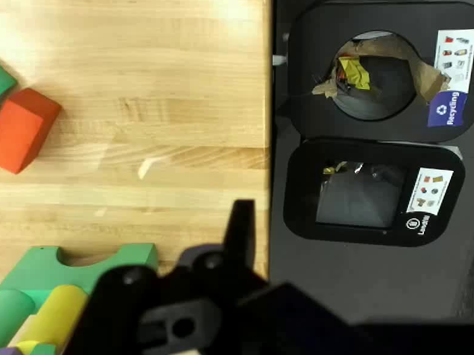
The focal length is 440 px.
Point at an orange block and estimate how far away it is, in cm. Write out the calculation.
Pixel: (28, 114)
Edges: (1, 167), (39, 93)
Size in pixels = sqrt((39 - 1)^2 + (167 - 93)^2) = 83 px
Physical size: about 8.1 cm
Depth = focal length * physical size / size in pixels = 440 * 8.1 / 83 = 42.9 cm
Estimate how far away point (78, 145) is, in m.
0.464
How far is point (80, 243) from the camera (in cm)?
51.7
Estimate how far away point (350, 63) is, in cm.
100.5
